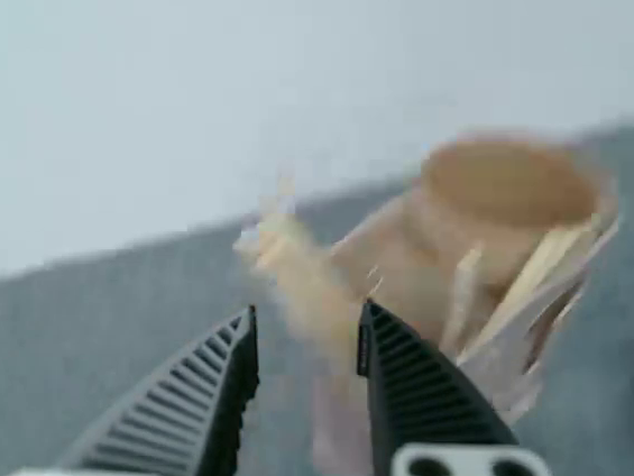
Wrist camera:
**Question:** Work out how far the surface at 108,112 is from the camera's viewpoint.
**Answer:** 41.9 cm

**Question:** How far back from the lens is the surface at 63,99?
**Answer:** 40.3 cm

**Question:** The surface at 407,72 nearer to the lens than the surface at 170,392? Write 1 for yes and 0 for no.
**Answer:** 0

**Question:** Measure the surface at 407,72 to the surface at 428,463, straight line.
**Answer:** 45.0 cm

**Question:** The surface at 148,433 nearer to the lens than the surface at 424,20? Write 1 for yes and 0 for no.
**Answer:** 1

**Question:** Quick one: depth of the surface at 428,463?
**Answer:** 7.7 cm

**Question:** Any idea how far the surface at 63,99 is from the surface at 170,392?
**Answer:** 38.0 cm

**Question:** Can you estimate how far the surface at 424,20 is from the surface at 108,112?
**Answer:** 28.7 cm

